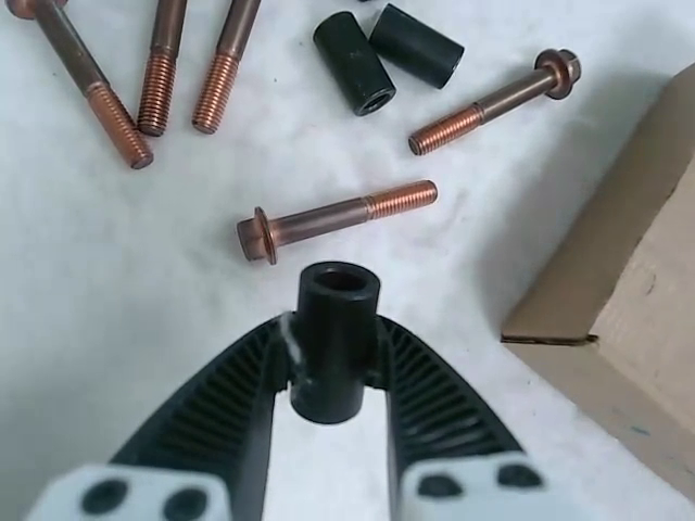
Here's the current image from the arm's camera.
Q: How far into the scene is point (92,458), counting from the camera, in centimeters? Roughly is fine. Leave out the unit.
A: 16
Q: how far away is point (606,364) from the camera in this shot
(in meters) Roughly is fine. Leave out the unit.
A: 0.14
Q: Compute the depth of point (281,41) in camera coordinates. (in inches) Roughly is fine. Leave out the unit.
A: 8
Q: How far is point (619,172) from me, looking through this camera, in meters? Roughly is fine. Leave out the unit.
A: 0.20
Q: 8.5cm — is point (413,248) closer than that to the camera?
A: No.
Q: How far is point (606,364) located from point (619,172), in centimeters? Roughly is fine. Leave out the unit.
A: 9
